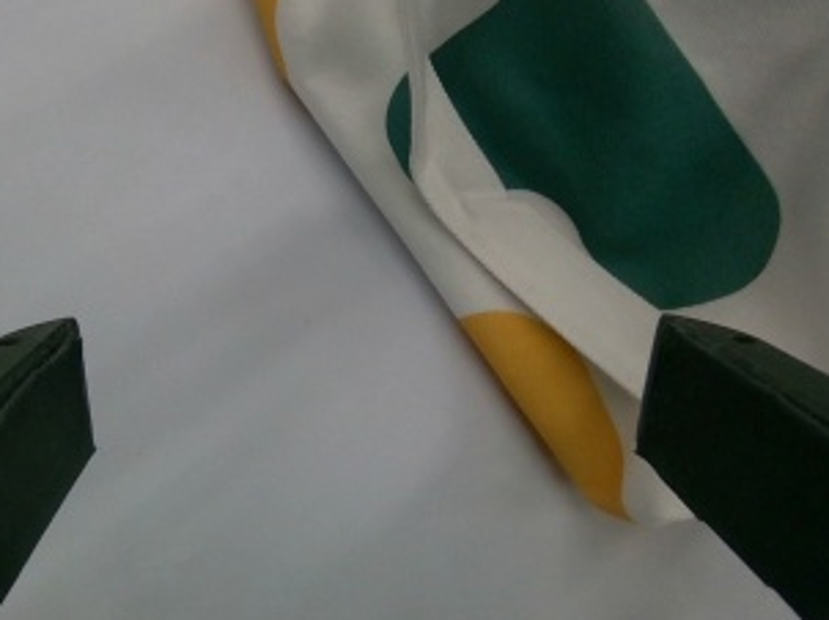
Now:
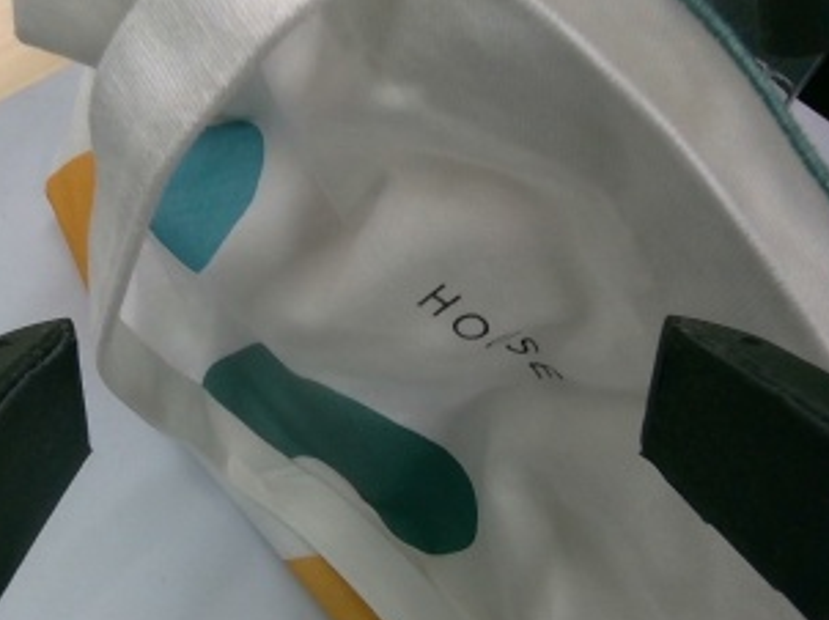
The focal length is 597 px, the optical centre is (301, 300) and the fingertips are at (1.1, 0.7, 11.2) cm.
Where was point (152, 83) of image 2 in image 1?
out of view
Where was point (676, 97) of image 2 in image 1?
out of view
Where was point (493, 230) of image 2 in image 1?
out of view
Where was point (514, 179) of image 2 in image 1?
out of view
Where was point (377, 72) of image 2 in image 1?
out of view
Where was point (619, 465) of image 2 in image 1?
out of view
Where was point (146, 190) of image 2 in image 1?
out of view
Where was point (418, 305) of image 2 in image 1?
out of view
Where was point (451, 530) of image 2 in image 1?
[718, 274]
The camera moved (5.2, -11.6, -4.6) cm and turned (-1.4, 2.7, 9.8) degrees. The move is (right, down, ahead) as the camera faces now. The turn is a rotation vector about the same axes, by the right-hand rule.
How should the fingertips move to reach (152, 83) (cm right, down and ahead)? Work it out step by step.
Match in image 1: out of view, so can't triangulate
Estimated depth: about 10.8 cm
Right of the camera = (x - centre x) * depth / focal length = (152 - 301) * 10.8 / 597 = -2.7 cm
Down from the camera = (y - centre y) * depth / focal length = (83 - 300) * 10.8 / 597 = -3.9 cm
From the fingertips = (right, down, depth) - fingertips = (-2.7, -3.9, 10.8) - (1.1, 0.7, 11.2) = (-3.8, -4.6, -0.4) cm
Between the fingers? no
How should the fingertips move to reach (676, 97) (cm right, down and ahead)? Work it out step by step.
Match in image 1: out of view, so can't triangulate
Estimated depth: about 9.8 cm
Right of the camera = (x - centre x) * depth / focal length = (676 - 301) * 9.8 / 597 = 6.2 cm
Down from the camera = (y - centre y) * depth / focal length = (97 - 300) * 9.8 / 597 = -3.3 cm
From the fingertips = (right, down, depth) - fingertips = (6.2, -3.3, 9.8) - (1.1, 0.7, 11.2) = (5.1, -4.0, -1.4) cm
Between the fingers? no
